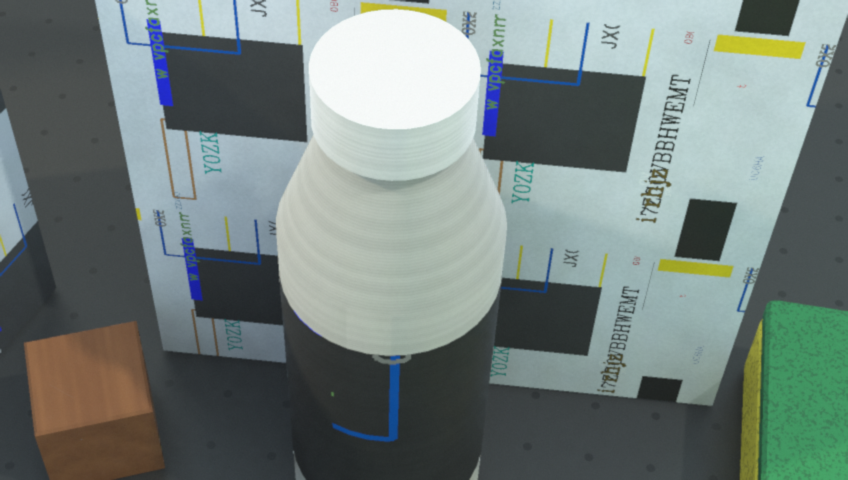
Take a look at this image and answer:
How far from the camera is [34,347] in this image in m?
0.34

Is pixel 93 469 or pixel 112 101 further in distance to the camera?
pixel 112 101

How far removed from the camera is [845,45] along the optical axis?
456 mm

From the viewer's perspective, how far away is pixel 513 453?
356 millimetres

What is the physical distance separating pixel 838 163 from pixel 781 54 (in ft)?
0.53

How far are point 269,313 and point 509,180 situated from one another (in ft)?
0.26

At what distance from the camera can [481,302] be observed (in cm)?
27.6

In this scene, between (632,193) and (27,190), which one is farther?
(27,190)

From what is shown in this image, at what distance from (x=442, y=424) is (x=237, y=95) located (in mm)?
82

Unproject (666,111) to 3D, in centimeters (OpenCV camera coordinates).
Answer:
(4.9, -2.6, 28.7)

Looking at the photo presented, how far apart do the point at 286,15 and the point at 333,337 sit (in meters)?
0.06

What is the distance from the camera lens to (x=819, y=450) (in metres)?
0.33

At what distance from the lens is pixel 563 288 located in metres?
0.34

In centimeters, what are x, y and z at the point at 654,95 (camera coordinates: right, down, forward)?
(4.6, -2.9, 28.4)

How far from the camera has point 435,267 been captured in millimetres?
262

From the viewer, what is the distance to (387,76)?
246 mm

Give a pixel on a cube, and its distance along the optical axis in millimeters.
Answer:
(93, 404), 330 millimeters

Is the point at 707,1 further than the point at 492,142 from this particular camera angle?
No
